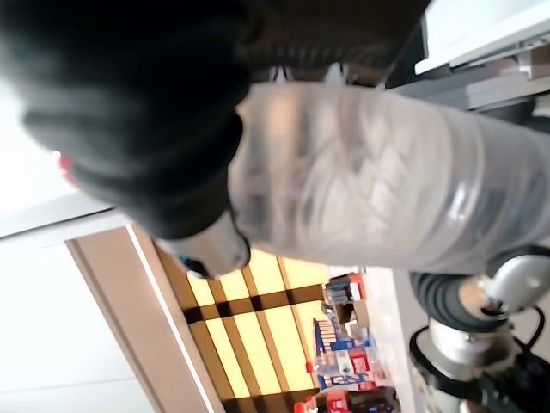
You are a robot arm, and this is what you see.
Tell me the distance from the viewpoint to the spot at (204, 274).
12.0 cm
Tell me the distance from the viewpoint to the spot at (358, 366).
84.6 cm
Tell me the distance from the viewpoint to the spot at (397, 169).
11.6 cm
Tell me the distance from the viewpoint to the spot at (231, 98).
6.6 cm
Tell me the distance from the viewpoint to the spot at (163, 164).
6.9 cm
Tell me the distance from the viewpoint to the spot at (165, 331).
110.7 cm
